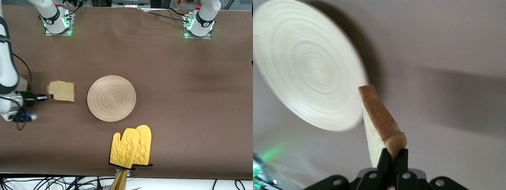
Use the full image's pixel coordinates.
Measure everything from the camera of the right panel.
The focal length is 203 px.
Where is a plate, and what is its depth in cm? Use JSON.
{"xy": [304, 86], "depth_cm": 48.7}
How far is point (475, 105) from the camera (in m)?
0.35
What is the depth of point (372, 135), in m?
0.17
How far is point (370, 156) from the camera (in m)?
0.21
